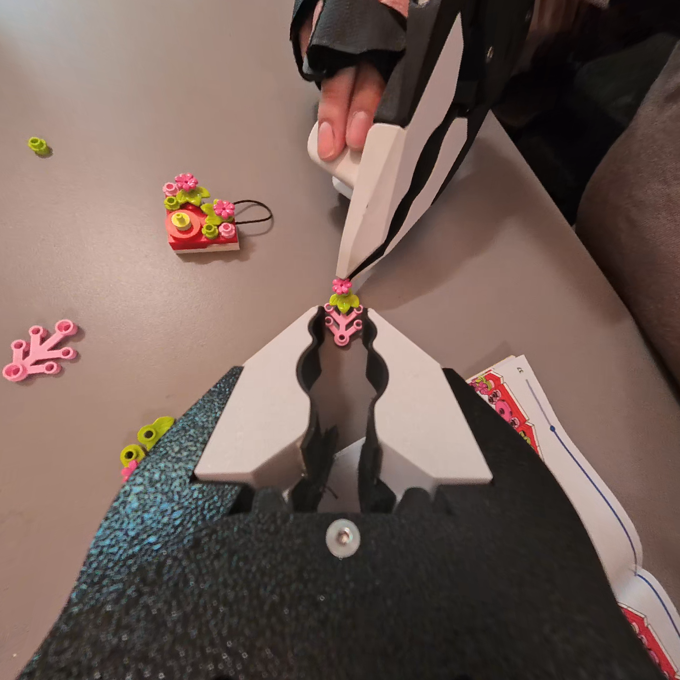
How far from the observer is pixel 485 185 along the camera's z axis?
20.7 cm

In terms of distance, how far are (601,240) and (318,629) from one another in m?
0.282

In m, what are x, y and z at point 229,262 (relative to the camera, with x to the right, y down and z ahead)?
(-0.059, -0.042, 0.153)

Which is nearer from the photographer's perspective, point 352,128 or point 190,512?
point 190,512

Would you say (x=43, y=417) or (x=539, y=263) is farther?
(x=539, y=263)

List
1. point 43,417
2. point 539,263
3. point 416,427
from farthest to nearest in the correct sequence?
point 539,263 > point 43,417 > point 416,427

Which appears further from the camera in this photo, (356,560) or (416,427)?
(416,427)

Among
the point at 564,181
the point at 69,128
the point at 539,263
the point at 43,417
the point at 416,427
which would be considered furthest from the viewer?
the point at 564,181

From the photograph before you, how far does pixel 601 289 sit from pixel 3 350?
33.9 centimetres

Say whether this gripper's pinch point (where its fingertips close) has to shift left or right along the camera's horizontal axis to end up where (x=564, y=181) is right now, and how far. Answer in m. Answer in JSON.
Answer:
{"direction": "right", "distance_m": 0.283}

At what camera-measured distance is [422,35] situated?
95mm

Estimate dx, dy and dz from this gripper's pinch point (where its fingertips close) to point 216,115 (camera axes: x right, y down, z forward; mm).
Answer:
(-77, -124, 25)

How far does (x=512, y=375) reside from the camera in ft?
0.534

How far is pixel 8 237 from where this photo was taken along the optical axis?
13.4 centimetres

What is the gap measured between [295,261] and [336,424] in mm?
91

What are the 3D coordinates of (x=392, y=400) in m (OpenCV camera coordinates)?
(0.015, 0.017, 0.082)

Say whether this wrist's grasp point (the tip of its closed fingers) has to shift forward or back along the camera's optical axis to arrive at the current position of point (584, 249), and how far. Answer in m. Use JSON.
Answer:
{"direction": "forward", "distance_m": 0.056}

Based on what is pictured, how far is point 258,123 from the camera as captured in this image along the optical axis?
18.2cm

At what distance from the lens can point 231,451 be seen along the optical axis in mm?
68

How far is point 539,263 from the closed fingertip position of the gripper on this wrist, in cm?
14.8

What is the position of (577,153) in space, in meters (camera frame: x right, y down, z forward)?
(0.304, -0.238, 0.365)

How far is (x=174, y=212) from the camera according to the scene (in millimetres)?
139

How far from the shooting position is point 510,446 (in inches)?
2.76

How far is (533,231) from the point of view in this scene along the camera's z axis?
0.203 m

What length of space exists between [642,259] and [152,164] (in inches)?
12.08

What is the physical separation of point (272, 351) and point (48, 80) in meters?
0.214

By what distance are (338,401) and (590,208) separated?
24.6cm
